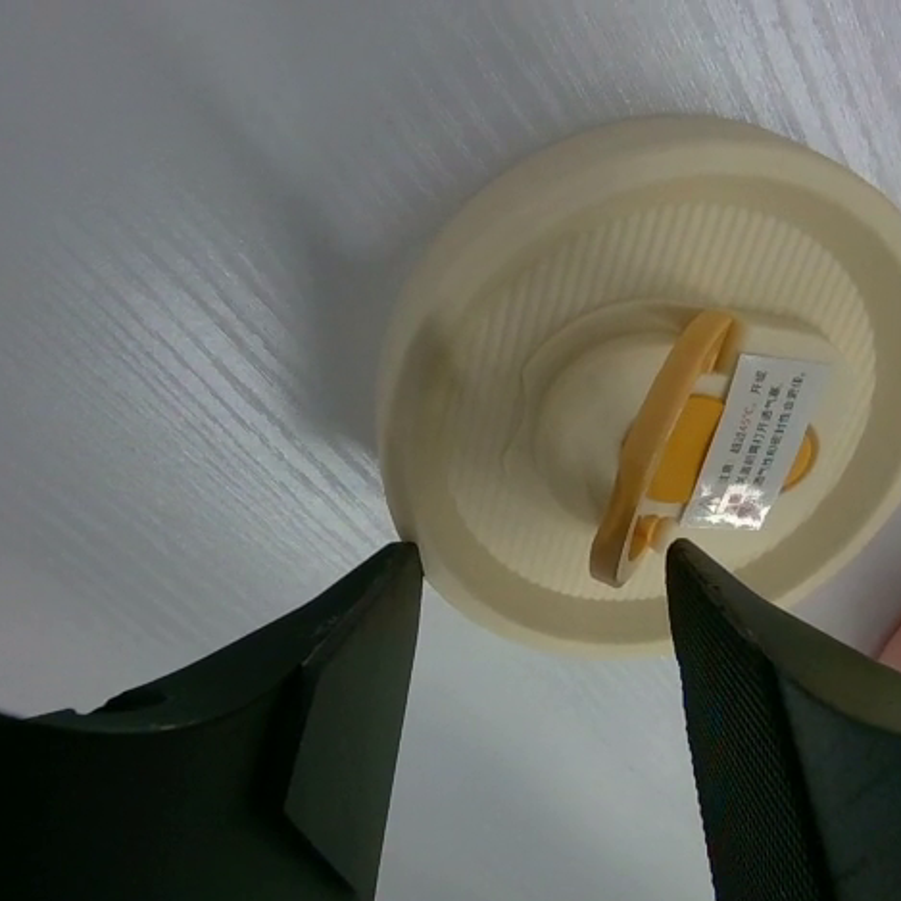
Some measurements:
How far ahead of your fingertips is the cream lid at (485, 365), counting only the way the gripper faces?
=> 0.7 inches
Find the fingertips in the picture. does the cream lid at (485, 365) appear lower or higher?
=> higher
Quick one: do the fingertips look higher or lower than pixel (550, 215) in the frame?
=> lower
